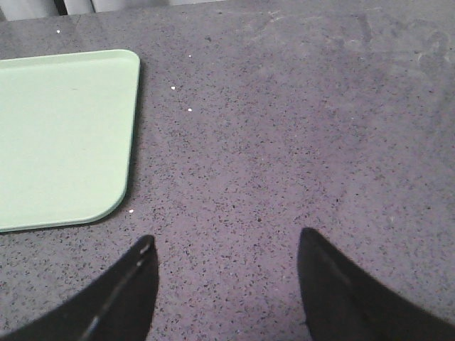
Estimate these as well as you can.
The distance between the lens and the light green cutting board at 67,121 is 16 inches.
